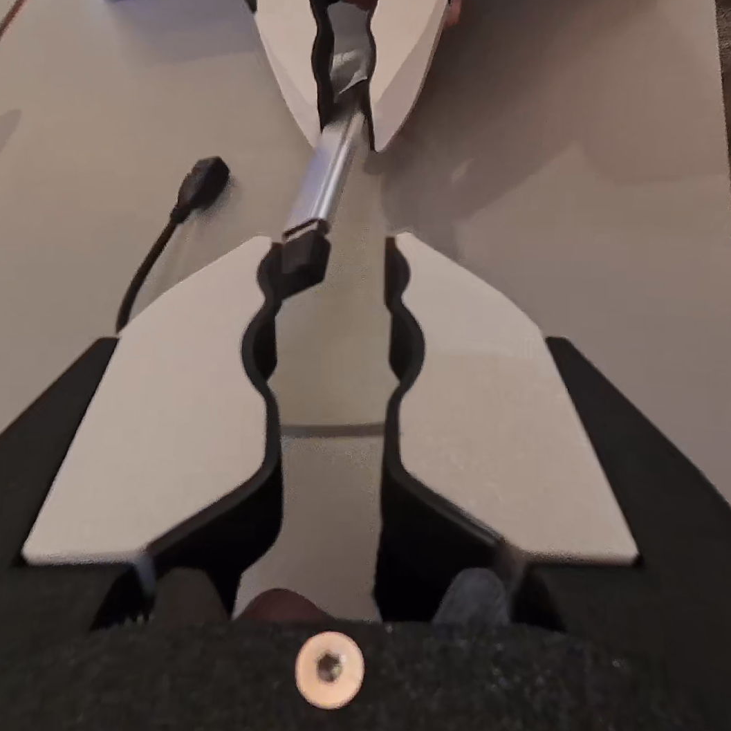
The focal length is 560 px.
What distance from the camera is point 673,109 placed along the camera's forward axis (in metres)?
0.20

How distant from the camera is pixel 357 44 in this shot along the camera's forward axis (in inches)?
11.06

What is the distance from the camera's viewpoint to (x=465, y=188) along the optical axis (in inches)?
8.87

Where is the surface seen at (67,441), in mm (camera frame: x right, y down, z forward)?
(-40, 10, 76)

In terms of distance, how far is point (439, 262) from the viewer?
112mm

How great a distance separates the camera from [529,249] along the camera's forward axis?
206mm

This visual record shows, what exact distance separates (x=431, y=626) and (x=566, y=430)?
0.04m

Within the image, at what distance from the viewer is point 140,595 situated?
0.07 meters

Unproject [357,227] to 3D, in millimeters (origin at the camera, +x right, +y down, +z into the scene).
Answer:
(-4, -63, 240)

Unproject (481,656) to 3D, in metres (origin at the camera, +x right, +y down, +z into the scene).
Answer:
(0.010, 0.025, 0.055)

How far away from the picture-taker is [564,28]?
235 millimetres

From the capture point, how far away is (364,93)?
18.7 centimetres

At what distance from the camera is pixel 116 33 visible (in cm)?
39.9
